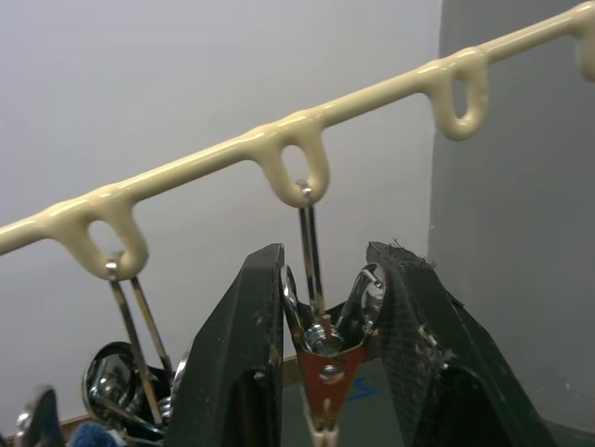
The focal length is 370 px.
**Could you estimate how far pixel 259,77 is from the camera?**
About 70.5 cm.

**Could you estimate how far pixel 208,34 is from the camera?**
About 65.4 cm.

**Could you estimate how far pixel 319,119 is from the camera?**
About 9.2 cm.

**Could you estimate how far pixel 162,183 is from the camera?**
About 9.1 cm.

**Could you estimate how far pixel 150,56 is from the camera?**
About 64.1 cm.

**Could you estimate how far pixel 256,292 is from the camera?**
About 7.5 cm.

